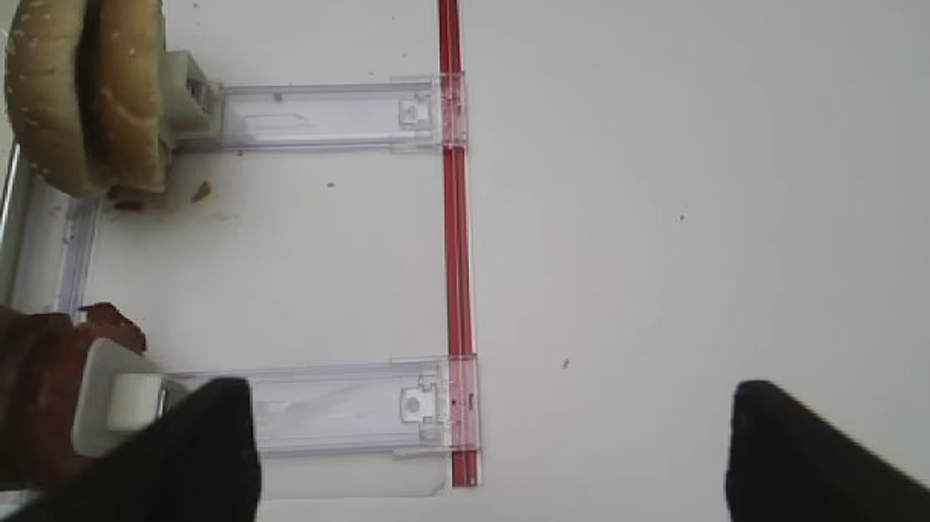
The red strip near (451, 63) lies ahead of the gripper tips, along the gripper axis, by 27.5 centimeters.
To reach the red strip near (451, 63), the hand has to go left.
